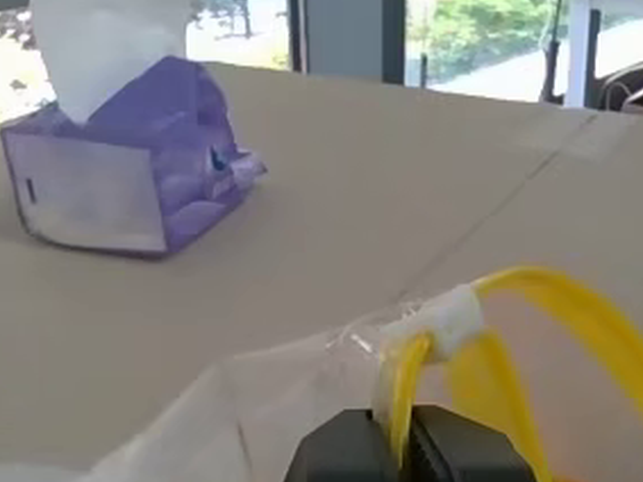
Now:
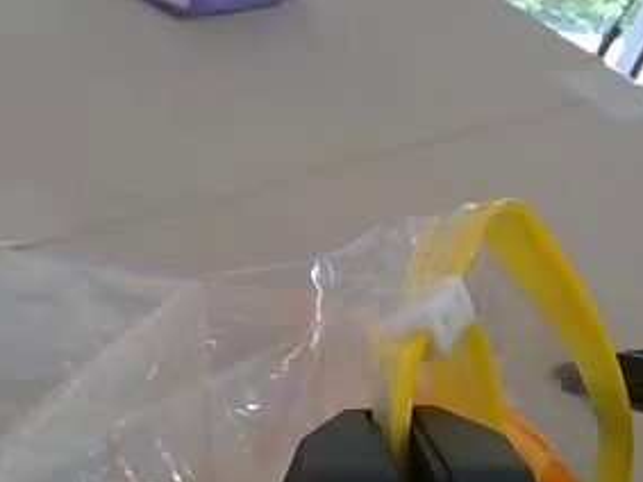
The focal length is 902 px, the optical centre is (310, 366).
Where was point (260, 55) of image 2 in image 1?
[245, 261]
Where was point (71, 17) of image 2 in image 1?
[71, 307]
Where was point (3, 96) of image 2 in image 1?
[41, 415]
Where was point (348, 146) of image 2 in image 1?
[357, 313]
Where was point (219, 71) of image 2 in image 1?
[215, 295]
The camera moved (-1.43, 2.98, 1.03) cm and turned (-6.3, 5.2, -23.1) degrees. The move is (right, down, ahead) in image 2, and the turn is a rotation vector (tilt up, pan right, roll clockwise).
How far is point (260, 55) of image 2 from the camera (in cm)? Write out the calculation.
Match in image 1: (245, 261)
Lens distortion: small
Without the rotation = (245, 261) rotated by (6.3, -5.2, 23.1) degrees = (230, 126)
Shift in y = 126 - 55 = 71 px
Pixels from centre = 126 - 366 = -240 px
Depth = (focal length * move down - pixels from centre * move ahead) / shift = (902 * 2.98 - (-240) * 1.03) / 71 = (2687.96 - (-247.2)) / 71 = 2935.16 / 71 = 41.3 cm
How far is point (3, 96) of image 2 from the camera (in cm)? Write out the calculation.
Match in image 1: (41, 415)
Lens distortion: small
Without the rotation = (41, 415) rotated by (6.3, -5.2, 23.1) degrees = (-28, 188)
Shift in y = 188 - 96 = 92 px
Pixels from centre = 188 - 366 = -178 px
Depth = (focal length * move down - pixels from centre * move ahead) / shift = (902 * 2.98 - (-178) * 1.03) / 92 = (2687.96 - (-183.34)) / 92 = 2871.3 / 92 = 31.2 cm
